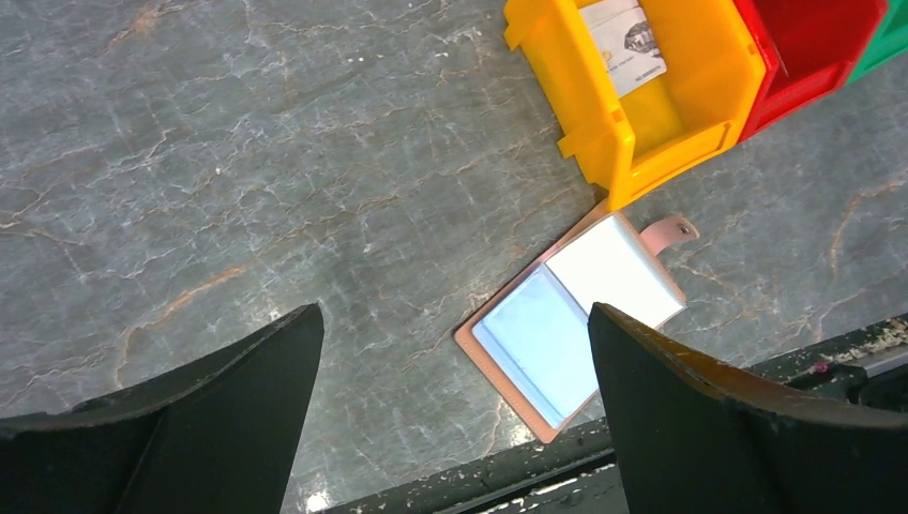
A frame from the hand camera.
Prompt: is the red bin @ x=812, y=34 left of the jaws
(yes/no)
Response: no

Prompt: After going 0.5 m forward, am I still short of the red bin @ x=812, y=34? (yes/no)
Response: no

